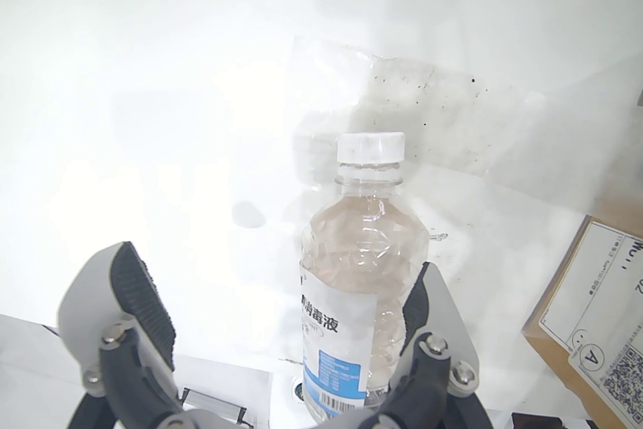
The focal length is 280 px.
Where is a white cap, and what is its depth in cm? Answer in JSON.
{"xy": [386, 147], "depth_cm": 11.2}
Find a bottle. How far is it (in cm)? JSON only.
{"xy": [365, 247], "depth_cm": 12.0}
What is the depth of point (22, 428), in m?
1.548
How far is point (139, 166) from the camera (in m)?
0.177
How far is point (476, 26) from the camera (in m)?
0.124
